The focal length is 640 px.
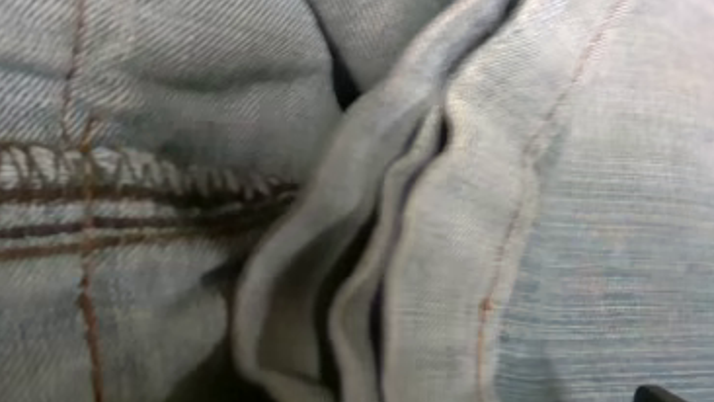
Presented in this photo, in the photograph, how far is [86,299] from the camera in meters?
0.075

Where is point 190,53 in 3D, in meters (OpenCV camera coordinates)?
(-0.024, -0.022, 0.091)

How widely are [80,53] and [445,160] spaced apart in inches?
2.05

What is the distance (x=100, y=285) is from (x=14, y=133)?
0.021 m

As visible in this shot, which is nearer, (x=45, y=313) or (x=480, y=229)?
(x=45, y=313)

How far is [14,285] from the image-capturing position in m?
0.070

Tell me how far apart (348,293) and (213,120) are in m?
0.033

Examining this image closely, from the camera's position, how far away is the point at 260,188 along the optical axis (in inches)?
3.72

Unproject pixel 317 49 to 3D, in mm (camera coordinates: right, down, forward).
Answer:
(-7, -25, 106)

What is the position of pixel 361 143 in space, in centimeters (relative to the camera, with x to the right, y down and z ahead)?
(0.1, -0.8, 8.8)

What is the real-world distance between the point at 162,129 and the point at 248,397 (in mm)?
39

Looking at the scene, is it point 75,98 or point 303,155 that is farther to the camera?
point 303,155

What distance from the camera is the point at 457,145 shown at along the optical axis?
9.5 centimetres

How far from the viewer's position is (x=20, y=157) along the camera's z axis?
0.074m

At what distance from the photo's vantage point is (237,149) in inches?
3.71

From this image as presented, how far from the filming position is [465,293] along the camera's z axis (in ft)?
0.315

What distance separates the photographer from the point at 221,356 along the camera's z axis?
0.084 metres

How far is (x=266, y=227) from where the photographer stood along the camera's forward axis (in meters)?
0.093

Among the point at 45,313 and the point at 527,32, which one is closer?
the point at 45,313

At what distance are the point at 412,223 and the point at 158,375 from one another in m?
0.039

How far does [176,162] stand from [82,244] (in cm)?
1.8
